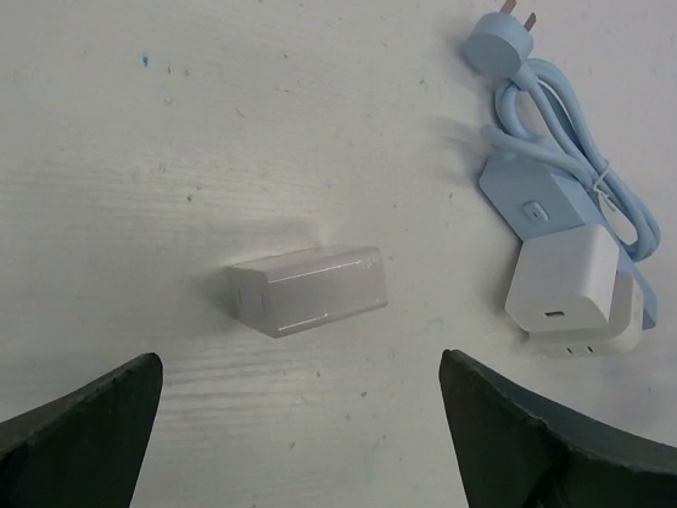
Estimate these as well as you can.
The arm's lateral step to align the jaws with the plug near (499,43) is 4.2in right.
Along the gripper's pointing direction, the white rectangular charger block near (302,290) lies ahead of the fingertips by 1.8in.
Depth-wise, along the approach, the plug near (499,43) lies in front of the fingers by 7.6in.
The white plastic adapter near (561,284) is located 7.5in from the end effector's fingertips.
